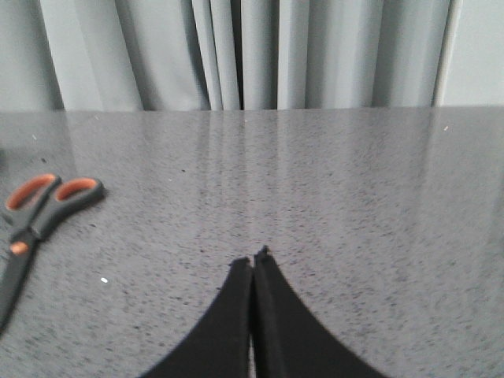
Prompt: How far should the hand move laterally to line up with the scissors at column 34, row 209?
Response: Left 0.178 m.

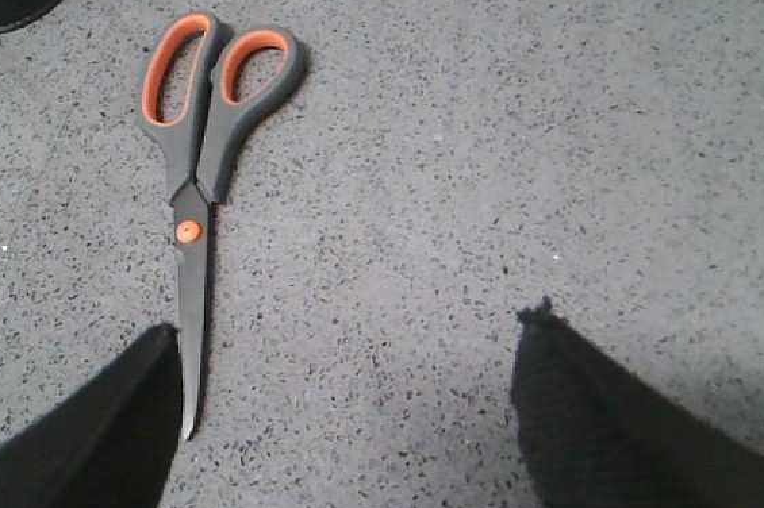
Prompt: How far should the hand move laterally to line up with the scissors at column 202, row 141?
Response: Left 0.065 m.

